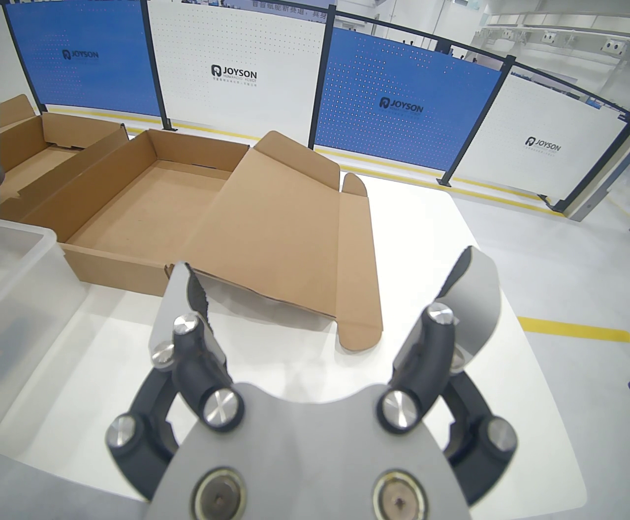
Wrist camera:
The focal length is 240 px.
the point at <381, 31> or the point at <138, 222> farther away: the point at <381, 31>
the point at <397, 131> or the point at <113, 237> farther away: the point at <397, 131>
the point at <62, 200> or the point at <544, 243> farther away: the point at <544, 243>
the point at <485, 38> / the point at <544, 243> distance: 6.9 feet
